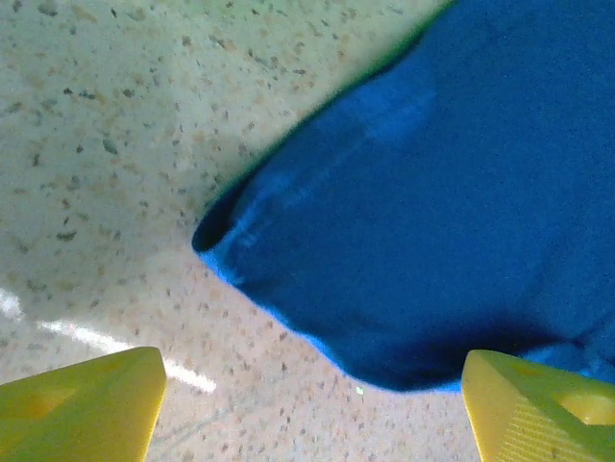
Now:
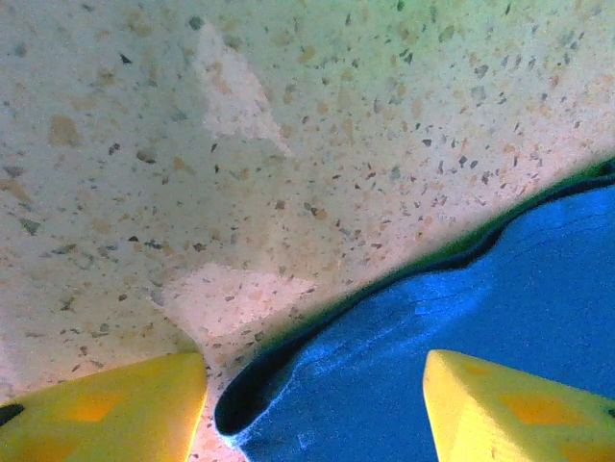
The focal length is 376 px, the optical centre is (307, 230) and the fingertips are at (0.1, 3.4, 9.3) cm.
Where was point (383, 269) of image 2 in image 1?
[317, 97]
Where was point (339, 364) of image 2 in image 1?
[304, 197]
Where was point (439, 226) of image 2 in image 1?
[359, 43]
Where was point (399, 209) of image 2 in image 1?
[307, 30]
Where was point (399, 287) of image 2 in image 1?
[336, 108]
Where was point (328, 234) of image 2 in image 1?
[244, 65]
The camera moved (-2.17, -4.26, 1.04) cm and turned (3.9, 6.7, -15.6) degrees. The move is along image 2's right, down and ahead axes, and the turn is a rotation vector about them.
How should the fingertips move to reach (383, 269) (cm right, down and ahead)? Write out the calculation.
Match in image 1: (317, 97)
Lens distortion: small
Without the rotation = (317, 97) rotated by (-3.9, -6.7, 15.6) degrees = (305, 127)
Disparity in y = 127 - 269 = -142 px
Pixels from centre = 127 - 230 = -103 px
Depth = (focal length * move down - pixels from centre * move ahead) / disparity = (376 * (-4.26) - (-103) * 1.04) / (-142) = (-1601.76 - (-107.12)) / (-142) = -1494.64 / (-142) = 10.5 cm
Right of the camera = (x - centre x) * depth / focal length = (383 - 307) * 10.5 / 376 = 2.1 cm
Down from the camera = (y - centre y) * depth / focal length = (269 - 230) * 10.5 / 376 = 1.1 cm
From the fingertips = (right, down, depth) - fingertips = (2.1, 1.1, 10.5) - (0.1, 3.4, 9.3) = (2.0, -2.3, 1.2) cm
Is that point where the fingertips would close? no
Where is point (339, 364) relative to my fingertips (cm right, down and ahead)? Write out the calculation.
Match in image 1: (304, 197)
Lens distortion: small
Without the rotation = (304, 197) rotated by (-3.9, -6.7, 15.6) degrees = (266, 217)
Disparity in y = 217 - 364 = -147 px
Pixels from centre = 217 - 230 = -13 px
Depth = (focal length * move down - pixels from centre * move ahead) / disparity = (376 * (-4.26) - (-13) * 1.04) / (-147) = (-1601.76 - (-13.52)) / (-147) = -1588.24 / (-147) = 10.8 cm
Right of the camera = (x - centre x) * depth / focal length = (339 - 307) * 10.8 / 376 = 0.9 cm
Down from the camera = (y - centre y) * depth / focal length = (364 - 230) * 10.8 / 376 = 3.8 cm
From the fingertips = (right, down, depth) - fingertips = (0.9, 3.8, 10.8) - (0.1, 3.4, 9.3) = (0.8, 0.4, 1.5) cm
Is that point where the fingertips would close? maybe
